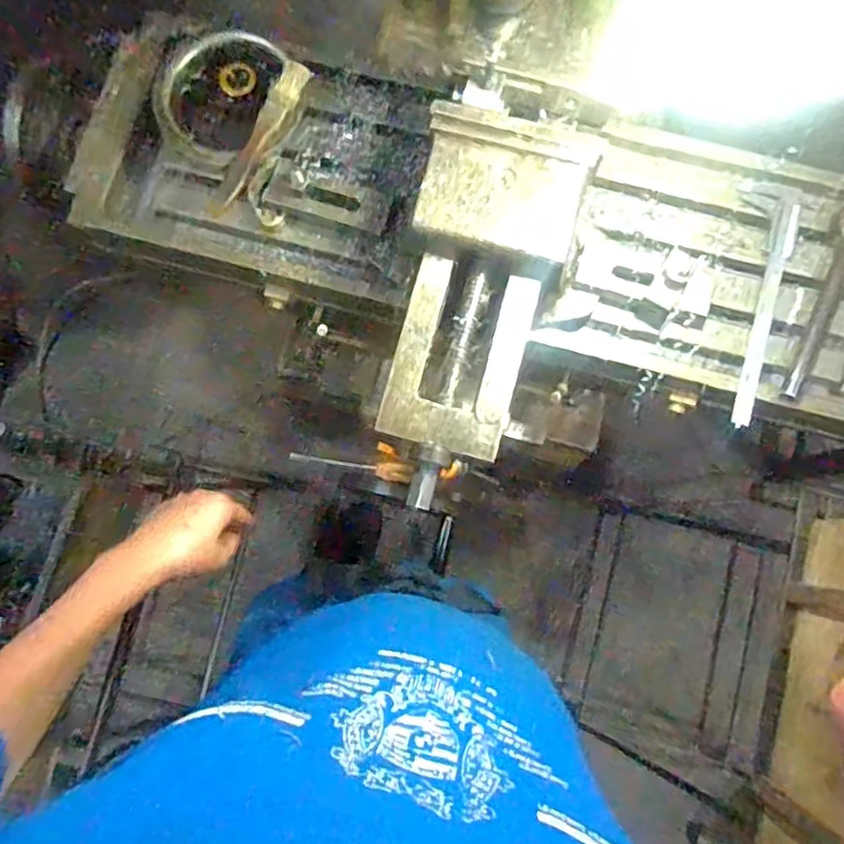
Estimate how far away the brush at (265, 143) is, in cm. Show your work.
Edges: (300, 63), (217, 217)
Real size across the view ~ 15.7 cm
Apparent size = sqrt((300 - 217)**2 + (217 - 63)**2) = 175 px
Focal length ~ 640 px
Depth = focal length * real size / apparent size = 640 * 15.7 / 175 = 57.4 cm
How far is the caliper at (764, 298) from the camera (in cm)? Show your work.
Edges: (792, 194), (741, 427)
Real size across the view ~ 21.8 cm
Apparent size = sqrt((792 - 741)**2 + (427 - 194)**2) = 239 px
Depth = focal length * real size / apparent size = 640 * 21.8 / 239 = 58.4 cm
